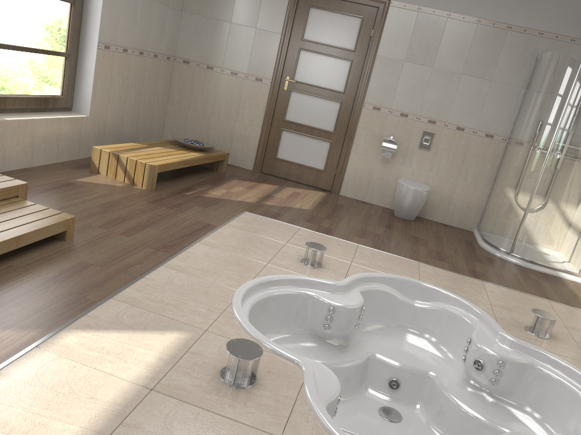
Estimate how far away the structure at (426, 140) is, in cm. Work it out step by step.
Edges: (429, 131), (424, 149)
Actual size ≈ 20.8 cm
Size in the image = √((429 − 424)² + (149 − 131)²) = 19 px
Focal length ≈ 500 px
Distance from the camera = focal length × actual size / size in the image = 500 × 20.8 / 19 = 547.4 cm
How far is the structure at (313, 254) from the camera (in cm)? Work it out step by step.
Edges: (316, 242), (310, 266)
Actual size ≈ 17.2 cm
Size in the image = √((316 − 310)² + (266 − 242)²) = 25 px
Distance from the camera = focal length × actual size / size in the image = 500 × 17.2 / 25 = 344.0 cm
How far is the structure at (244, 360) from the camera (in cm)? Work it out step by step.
Edges: (246, 339), (236, 387)
Actual size ≈ 19.7 cm
Size in the image = √((246 − 236)² + (387 − 339)²) = 49 px
Distance from the camera = focal length × actual size / size in the image = 500 × 19.7 / 49 = 201.0 cm
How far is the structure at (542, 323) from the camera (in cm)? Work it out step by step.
Edges: (545, 310), (536, 335)
Actual size ≈ 16.9 cm
Size in the image = √((545 − 536)² + (335 − 310)²) = 27 px
Distance from the camera = focal length × actual size / size in the image = 500 × 16.9 / 27 = 313.0 cm
